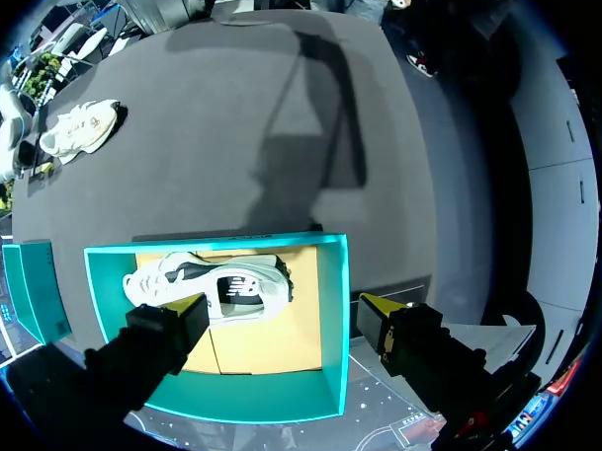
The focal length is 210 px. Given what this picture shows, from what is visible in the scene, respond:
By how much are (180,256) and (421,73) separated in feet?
2.413

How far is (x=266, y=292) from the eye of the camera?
26.1 centimetres

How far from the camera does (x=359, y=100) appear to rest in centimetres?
37.3

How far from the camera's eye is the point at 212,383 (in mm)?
300

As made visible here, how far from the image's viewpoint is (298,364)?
0.353 metres

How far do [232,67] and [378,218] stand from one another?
1.438 ft

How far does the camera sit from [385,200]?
38.0cm

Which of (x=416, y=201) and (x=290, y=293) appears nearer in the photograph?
(x=290, y=293)

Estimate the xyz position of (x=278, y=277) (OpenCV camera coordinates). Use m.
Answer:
(-0.030, 0.069, 0.269)

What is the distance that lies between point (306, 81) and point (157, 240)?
43.2 centimetres

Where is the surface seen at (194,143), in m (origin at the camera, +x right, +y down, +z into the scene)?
(-0.198, -0.153, 0.332)

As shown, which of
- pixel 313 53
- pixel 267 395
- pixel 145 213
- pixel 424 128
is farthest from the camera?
pixel 424 128

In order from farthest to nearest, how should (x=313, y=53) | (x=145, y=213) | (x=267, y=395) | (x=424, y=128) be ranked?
(x=424, y=128) → (x=313, y=53) → (x=145, y=213) → (x=267, y=395)

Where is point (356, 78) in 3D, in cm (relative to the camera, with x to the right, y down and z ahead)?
(12.8, -32.9, 37.3)

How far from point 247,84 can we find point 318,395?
608mm

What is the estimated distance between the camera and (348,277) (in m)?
0.229

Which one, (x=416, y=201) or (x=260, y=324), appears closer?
(x=260, y=324)

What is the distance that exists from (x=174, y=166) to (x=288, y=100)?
25.2 cm

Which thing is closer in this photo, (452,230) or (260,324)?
(260,324)

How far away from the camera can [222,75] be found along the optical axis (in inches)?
13.18

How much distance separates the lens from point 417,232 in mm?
391

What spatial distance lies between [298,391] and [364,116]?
55.0 centimetres

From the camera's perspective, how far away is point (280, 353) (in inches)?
13.73
